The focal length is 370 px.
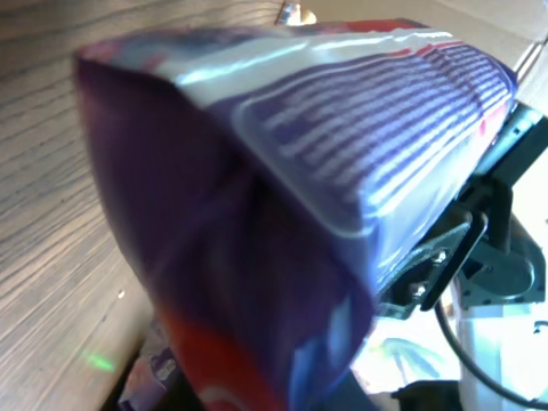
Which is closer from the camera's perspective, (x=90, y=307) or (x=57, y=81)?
(x=57, y=81)

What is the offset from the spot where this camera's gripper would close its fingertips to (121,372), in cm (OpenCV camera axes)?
(-18.1, 17.0, 34.6)

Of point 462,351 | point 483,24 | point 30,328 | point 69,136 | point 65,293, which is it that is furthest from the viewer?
point 483,24

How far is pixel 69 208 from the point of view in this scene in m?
0.186

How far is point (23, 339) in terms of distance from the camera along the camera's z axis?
0.625ft

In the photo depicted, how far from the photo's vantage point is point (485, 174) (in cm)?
27.1

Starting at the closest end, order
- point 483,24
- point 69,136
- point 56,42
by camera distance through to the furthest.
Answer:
point 56,42
point 69,136
point 483,24

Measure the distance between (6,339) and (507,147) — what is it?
32.2 cm

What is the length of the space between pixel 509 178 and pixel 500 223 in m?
0.032

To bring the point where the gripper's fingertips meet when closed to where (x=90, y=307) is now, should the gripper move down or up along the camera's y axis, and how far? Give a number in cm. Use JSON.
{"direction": "down", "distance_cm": 4.2}

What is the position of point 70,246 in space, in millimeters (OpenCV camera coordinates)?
(-114, 23, 203)

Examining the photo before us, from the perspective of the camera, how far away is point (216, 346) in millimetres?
64

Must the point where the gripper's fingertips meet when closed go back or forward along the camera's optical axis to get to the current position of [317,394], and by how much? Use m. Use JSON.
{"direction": "back", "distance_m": 0.035}

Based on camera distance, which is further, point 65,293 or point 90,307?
point 90,307

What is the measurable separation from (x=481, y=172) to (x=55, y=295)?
29.1 centimetres

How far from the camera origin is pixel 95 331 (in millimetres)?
298

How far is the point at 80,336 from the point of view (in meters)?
0.268

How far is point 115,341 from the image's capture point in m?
0.369

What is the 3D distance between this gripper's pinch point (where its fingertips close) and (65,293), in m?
0.175

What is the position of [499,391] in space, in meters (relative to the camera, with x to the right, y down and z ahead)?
(0.206, 0.170, 0.344)

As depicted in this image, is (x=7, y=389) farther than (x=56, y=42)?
Yes

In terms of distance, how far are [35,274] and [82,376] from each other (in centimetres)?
17.6

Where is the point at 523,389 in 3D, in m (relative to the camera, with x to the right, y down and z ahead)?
(0.231, 0.171, 0.350)

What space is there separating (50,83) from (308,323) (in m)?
0.138

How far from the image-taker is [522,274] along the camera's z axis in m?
0.272

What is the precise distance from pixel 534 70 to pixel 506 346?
710 mm

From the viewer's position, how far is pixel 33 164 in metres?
0.147
